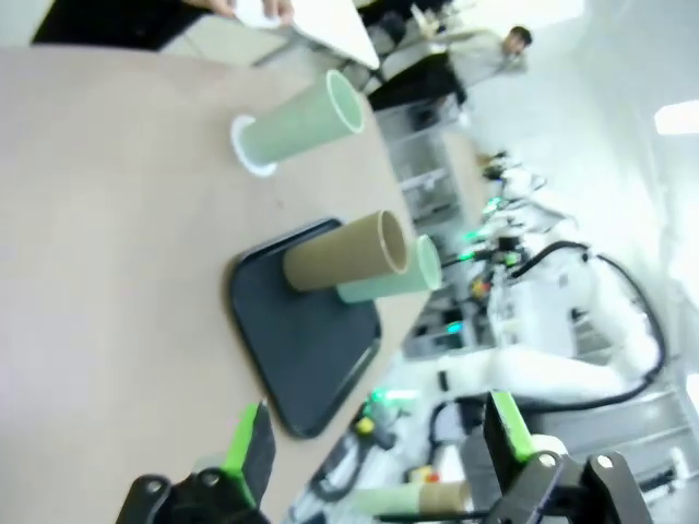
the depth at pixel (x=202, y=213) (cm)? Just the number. 44.9
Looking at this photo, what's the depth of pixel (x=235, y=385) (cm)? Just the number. 42.9
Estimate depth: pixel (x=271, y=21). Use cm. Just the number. 50.4
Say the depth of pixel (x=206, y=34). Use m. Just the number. 1.718
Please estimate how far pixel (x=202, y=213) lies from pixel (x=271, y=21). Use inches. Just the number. 12.2
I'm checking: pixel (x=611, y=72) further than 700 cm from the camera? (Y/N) N
